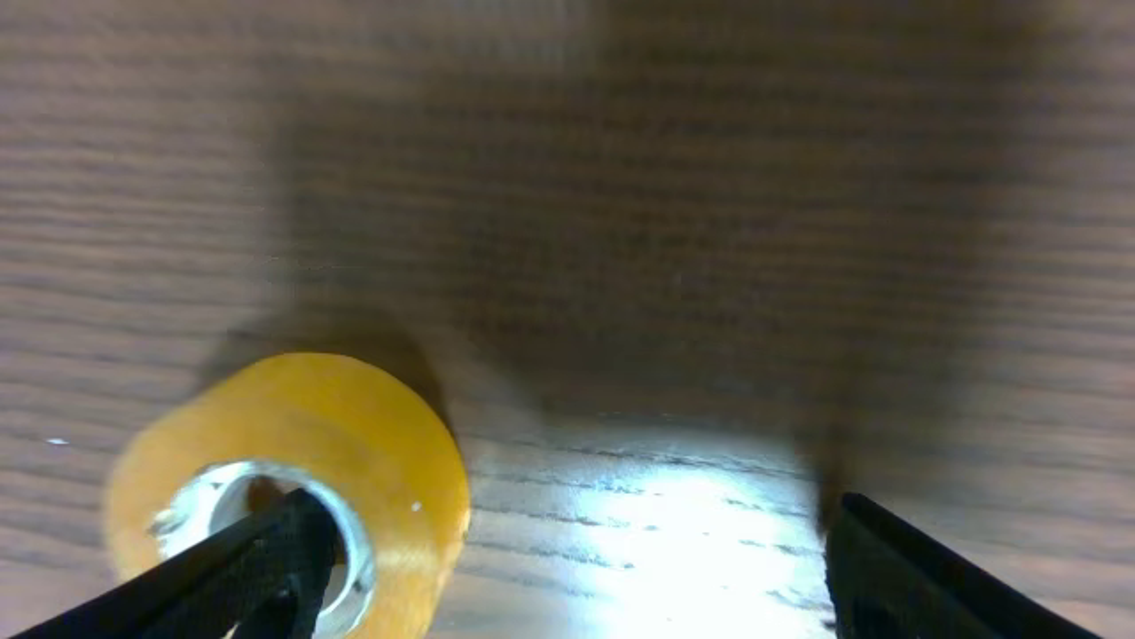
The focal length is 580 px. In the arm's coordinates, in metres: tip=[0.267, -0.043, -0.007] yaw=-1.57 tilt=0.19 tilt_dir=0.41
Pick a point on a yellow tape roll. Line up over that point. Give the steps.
Yellow tape roll: at (313, 414)
Spot straight below the gripper: (570, 495)
Error right in the picture ≈ -0.037 m
Error up in the picture ≈ 0.021 m
Picture right, in the arm's axes = (cos(yaw), sin(yaw)) = (cos(-1.57), sin(-1.57)) = (0.001, -1.000)
Picture up, in the arm's axes = (-sin(yaw), cos(yaw)) = (1.000, 0.001)
Move = error right × picture right + error up × picture up = -0.037 × (0.001, -1.000) + 0.021 × (1.000, 0.001) = (0.021, 0.037) m
New position = tip + move = (0.267, -0.043) + (0.021, 0.037) = (0.288, -0.006) m
Distance to move = √(0.021² + 0.037²) = 0.043 m
Lined up before moving (within 0.02 m)? 0.043 ≥ 0.02, so no
